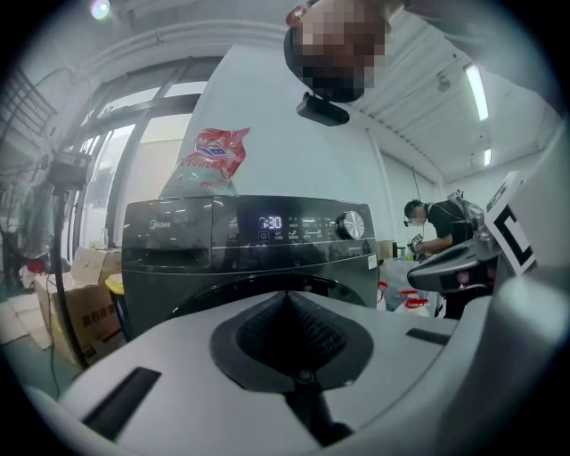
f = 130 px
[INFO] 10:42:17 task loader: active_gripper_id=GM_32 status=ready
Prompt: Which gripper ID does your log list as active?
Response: GM_32

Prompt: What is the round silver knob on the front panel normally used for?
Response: Selecting a setting

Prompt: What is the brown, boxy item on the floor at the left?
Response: A cardboard box

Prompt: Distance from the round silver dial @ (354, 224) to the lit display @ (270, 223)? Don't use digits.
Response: eighteen centimetres

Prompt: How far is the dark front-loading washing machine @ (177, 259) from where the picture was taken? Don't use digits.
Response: nineteen centimetres

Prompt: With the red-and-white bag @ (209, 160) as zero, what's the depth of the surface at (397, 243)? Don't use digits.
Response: one hundred eighteen centimetres

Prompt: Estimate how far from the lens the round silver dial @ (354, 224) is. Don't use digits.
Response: twenty-eight centimetres

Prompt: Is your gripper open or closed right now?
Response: The gripper looks closed, with its dark fingertips meeting at a point.

